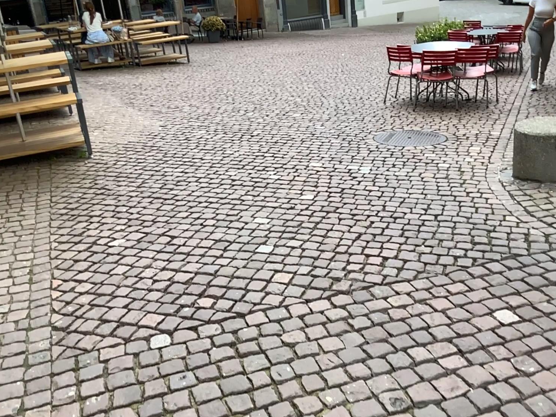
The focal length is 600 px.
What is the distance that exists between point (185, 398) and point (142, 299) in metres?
0.88

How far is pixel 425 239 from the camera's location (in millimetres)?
3540

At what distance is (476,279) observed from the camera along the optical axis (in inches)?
119

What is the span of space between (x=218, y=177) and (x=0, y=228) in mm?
1664

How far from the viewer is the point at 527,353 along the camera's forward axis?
2383 millimetres

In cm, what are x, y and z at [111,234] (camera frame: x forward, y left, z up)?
(393, 108, -17)

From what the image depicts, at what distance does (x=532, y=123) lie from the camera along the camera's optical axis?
4494 millimetres

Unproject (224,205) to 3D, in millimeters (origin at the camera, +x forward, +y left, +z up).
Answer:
(4307, 382, 17)

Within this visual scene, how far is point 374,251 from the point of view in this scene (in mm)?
3425

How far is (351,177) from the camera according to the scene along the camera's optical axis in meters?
4.81

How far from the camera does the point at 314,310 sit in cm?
283

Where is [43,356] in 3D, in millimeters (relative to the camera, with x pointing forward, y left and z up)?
(2645, 1014, -638)

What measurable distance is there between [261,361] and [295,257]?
1.01 m

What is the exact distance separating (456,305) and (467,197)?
161 cm

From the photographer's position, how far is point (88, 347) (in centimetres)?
268

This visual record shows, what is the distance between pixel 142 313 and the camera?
2925 millimetres
